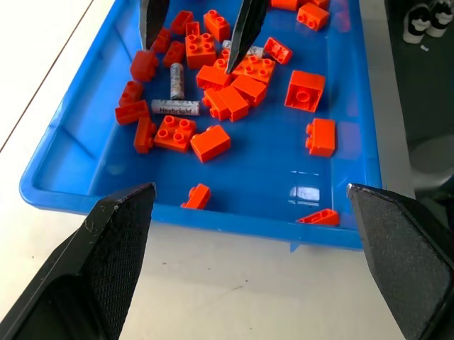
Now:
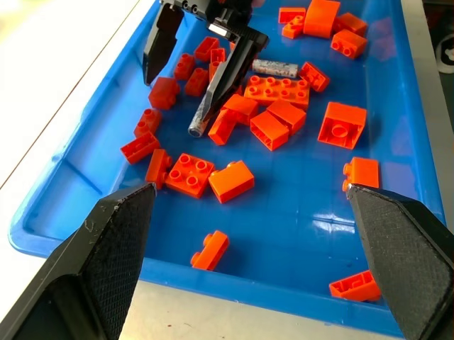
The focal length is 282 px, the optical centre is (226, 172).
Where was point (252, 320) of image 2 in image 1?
[233, 254]
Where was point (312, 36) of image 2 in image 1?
[279, 9]
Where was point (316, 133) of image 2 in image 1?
[283, 99]
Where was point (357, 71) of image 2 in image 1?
[320, 42]
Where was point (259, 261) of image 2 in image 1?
[236, 207]
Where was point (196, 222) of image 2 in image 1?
[181, 179]
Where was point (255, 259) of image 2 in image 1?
[233, 206]
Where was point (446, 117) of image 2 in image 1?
[393, 82]
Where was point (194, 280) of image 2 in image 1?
[184, 217]
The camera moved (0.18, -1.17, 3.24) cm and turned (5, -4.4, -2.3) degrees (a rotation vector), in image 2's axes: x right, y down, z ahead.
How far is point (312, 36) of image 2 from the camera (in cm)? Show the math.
Match in image 1: (279, 9)
Lens distortion: small
Without the rotation = (279, 9) rotated by (-5, 4.4, 2.3) degrees = (305, 40)
Parallax in x = 305 − 312 = -7 px, too small to triangulate
Estimated depth ≈ 31.2 cm
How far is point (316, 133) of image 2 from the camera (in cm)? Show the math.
Match in image 1: (283, 99)
Lens distortion: small
Without the rotation = (283, 99) rotated by (-5, 4.4, 2.3) degrees = (307, 126)
Parallax in x = 307 − 316 = -9 px, too small to triangulate
Estimated depth ≈ 24.1 cm
